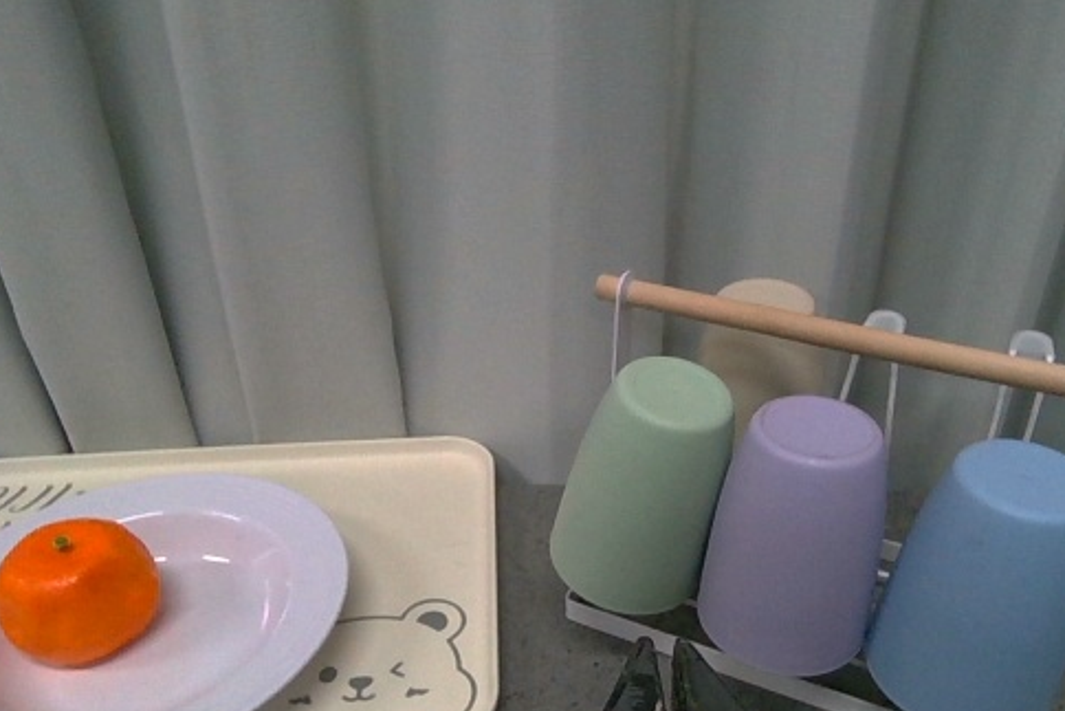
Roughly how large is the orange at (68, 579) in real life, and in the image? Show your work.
Real size ~ 7.3 cm
Endpoints: (36, 531), (116, 652)
Size in pixels = sqrt((116 - 36)**2 + (652 - 531)**2) = 145 px
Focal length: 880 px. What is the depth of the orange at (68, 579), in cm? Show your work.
Distance = focal length * real size / size in pixels = 880 * 7.3 / 145 = 44.3 cm
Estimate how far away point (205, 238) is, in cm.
52.8
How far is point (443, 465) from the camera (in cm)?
61.3
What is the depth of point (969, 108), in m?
0.499
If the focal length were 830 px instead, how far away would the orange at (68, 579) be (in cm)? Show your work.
Distance = focal length * real size / size in pixels = 830 * 7.3 / 145 = 41.8 cm
